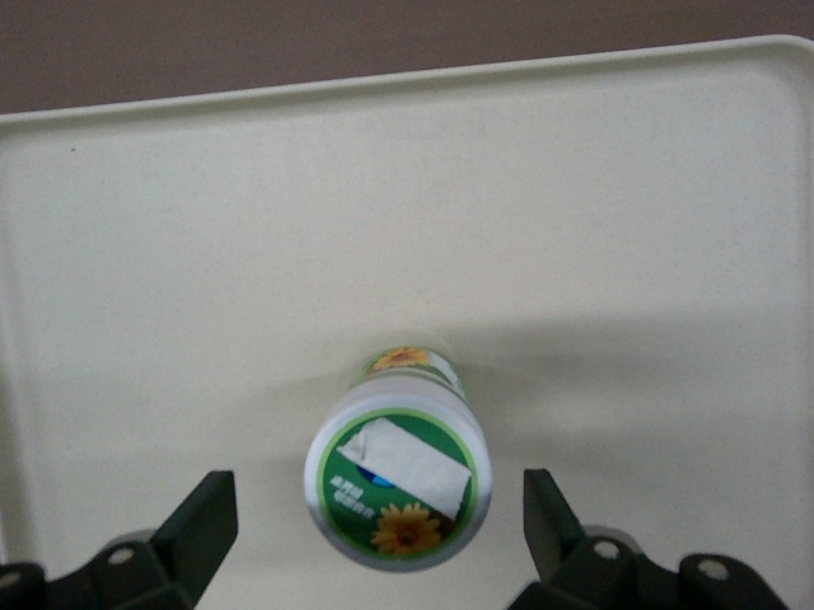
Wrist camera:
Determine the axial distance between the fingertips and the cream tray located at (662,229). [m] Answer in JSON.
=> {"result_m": 0.069}
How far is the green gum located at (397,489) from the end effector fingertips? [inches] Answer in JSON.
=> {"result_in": 0.6}
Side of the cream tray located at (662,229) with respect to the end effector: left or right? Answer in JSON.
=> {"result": "right"}
